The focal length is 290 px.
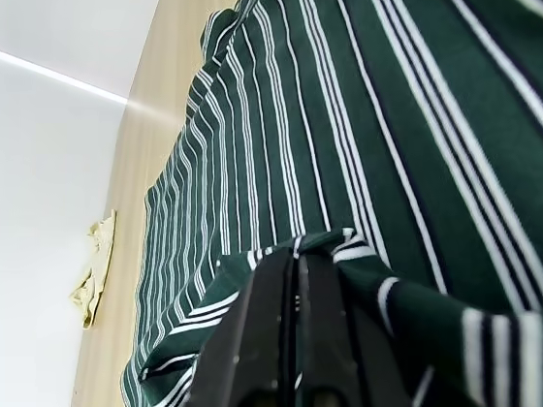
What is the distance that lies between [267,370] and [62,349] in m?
0.758

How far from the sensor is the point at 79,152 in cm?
81.7

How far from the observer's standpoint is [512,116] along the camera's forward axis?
0.075 m

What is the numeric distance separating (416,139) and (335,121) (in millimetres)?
42

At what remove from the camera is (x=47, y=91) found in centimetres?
83.5

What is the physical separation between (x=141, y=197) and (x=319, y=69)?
0.402m

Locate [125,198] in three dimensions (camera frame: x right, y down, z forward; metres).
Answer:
(-0.278, -0.009, 0.582)

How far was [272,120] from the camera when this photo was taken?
0.583ft

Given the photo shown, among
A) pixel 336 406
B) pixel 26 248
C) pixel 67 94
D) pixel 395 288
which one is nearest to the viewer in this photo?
pixel 336 406

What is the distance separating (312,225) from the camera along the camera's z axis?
0.419 feet

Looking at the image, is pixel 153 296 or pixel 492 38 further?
pixel 153 296

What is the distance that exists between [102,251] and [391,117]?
0.680 metres

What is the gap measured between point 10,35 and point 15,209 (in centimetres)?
44.4

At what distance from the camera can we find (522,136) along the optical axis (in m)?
0.073

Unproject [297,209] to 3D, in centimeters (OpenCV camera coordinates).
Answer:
(1.2, 0.3, 14.0)

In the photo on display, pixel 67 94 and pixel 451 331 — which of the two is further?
pixel 67 94

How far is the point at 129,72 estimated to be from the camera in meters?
0.890

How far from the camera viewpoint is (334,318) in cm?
6.1

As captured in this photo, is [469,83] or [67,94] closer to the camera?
[469,83]

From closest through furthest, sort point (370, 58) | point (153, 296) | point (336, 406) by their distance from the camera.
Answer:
point (336, 406) → point (370, 58) → point (153, 296)

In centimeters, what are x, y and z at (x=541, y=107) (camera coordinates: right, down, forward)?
(6.8, -2.4, 7.1)

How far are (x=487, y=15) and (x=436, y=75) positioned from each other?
2.0 cm

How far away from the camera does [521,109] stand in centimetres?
7.4
